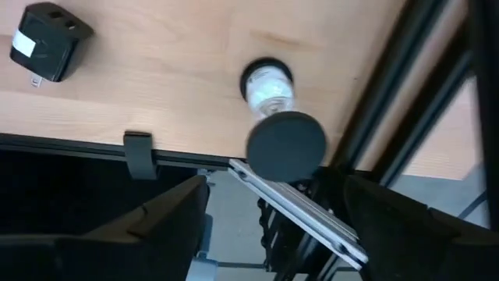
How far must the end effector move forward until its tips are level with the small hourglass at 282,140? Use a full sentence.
For the fingertips to be even with the small hourglass at 282,140, the arm must advance 4.1 cm.
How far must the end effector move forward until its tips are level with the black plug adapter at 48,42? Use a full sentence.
For the fingertips to be even with the black plug adapter at 48,42, the arm must advance 8.4 cm.
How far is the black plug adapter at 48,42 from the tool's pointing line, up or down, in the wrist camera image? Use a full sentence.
Seen from the wrist camera, the black plug adapter at 48,42 sits off the gripper axis vertically, at 5.9 cm up.
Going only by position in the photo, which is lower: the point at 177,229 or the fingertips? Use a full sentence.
The point at 177,229 is lower in the photo.
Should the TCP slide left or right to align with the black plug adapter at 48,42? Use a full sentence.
The black plug adapter at 48,42 is positioned to the gripper's left.
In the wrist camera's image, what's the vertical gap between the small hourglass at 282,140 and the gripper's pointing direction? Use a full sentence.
According to the wrist camera, the small hourglass at 282,140 sits relative to the claw's center line at 0.5 cm up.
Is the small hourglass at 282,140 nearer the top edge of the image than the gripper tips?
Yes.
